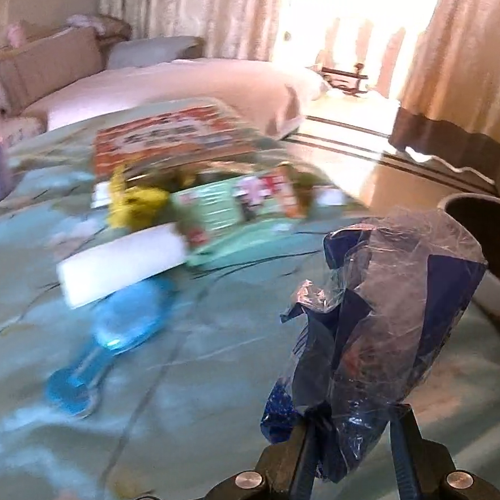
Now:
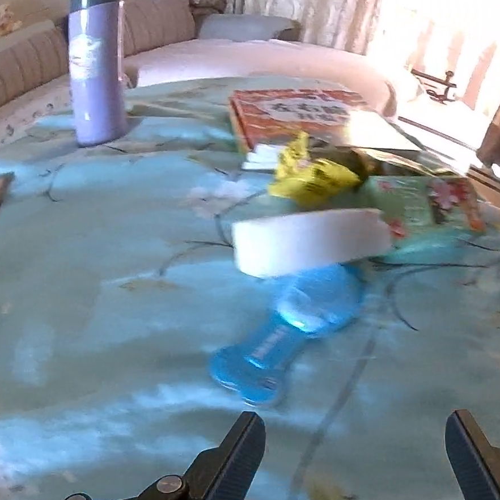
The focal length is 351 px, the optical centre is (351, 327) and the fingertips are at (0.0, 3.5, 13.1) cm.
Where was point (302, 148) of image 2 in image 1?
[118, 181]
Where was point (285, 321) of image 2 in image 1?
[98, 342]
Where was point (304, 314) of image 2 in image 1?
[114, 333]
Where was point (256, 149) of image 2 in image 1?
[99, 188]
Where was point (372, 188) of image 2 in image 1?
[176, 203]
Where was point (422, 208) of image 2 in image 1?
[228, 210]
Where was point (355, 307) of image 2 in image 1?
[160, 318]
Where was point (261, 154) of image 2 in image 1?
[102, 191]
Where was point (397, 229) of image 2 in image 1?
[197, 237]
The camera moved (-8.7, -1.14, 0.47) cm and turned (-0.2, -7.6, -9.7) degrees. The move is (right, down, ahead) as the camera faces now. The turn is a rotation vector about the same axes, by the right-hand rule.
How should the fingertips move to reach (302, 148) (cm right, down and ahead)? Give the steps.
Match in image 1: (118, 181)
Lens distortion: too large to triangulate
Depth ≈ 20.9 cm
Right of the camera ≈ -3.3 cm
Down from the camera ≈ -11.8 cm
Offset = (right, down, depth) − fingertips = (-3.3, -11.8, 20.9) − (0.0, 3.5, 13.1) = (-3.3, -15.3, 7.8) cm
Is that point where the fingertips would close? no
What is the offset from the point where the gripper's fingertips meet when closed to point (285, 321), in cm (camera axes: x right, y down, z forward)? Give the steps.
Match in image 1: (98, 342)
Lens distortion: too large to triangulate
Depth ≈ 17.7 cm
Right of the camera = (x − centre x) × depth / focal length = (285 − 351) × 17.7 / 351 = -3.3 cm
Down from the camera = (y − centre y) × depth / focal length = (321 − 327) × 17.7 / 351 = -0.3 cm
Offset = (right, down, depth) − fingertips = (-3.3, -0.3, 17.7) − (0.0, 3.5, 13.1) = (-3.3, -3.8, 4.6) cm
Is that point where the fingertips would close? no
